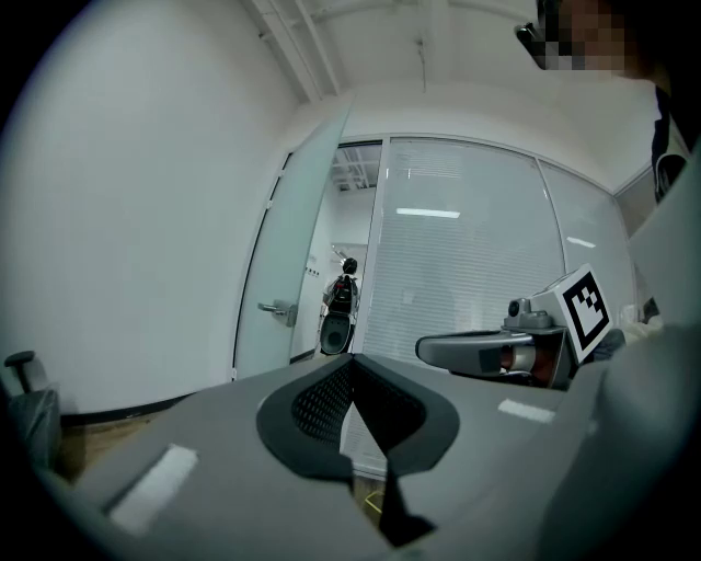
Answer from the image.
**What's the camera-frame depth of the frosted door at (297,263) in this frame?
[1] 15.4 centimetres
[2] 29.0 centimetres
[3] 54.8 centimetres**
3

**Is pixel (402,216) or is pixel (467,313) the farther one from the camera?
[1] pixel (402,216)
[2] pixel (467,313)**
1

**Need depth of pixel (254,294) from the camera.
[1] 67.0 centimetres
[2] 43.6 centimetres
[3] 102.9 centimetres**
3

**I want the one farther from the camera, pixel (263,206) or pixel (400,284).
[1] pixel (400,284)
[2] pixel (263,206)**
2

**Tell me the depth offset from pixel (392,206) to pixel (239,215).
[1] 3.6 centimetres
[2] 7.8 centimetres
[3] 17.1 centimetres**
3

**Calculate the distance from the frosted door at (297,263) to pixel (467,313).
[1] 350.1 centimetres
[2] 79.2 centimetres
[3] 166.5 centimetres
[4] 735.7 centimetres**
2

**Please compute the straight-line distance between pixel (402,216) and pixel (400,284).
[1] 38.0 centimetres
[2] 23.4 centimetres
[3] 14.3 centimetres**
1

